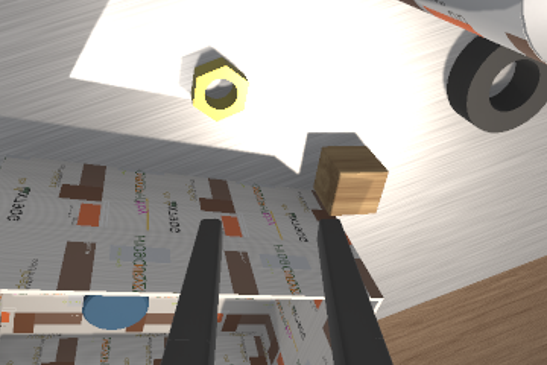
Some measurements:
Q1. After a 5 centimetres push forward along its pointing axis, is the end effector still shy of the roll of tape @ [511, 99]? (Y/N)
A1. Y.

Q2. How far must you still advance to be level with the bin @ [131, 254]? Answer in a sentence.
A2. Along where the gripper points, the separation between its tips and the bin @ [131, 254] is 3.0 centimetres.

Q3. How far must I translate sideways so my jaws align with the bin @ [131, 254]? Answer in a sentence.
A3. Centering the tool tip on the bin @ [131, 254] calls for a sideways translation of 5.6 centimetres to the left.

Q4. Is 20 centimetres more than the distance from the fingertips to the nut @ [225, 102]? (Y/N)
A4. Y.

